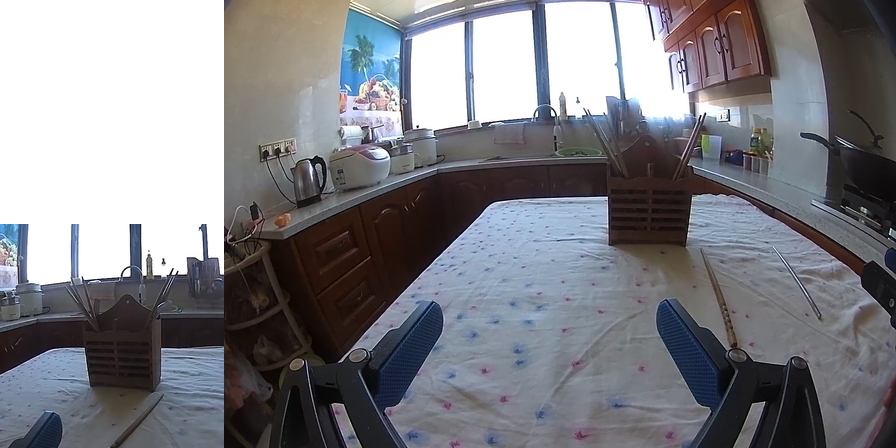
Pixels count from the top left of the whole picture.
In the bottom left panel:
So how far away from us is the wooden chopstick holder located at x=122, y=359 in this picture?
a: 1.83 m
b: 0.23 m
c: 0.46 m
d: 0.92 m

c

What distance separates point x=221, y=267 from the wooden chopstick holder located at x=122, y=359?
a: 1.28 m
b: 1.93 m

b

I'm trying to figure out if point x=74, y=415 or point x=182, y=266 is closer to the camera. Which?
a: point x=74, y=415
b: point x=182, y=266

a

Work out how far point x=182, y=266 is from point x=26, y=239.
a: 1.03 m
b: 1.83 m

b

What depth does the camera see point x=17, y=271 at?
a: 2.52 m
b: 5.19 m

a

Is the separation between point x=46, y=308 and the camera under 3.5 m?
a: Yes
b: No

a

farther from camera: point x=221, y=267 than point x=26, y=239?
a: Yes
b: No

b

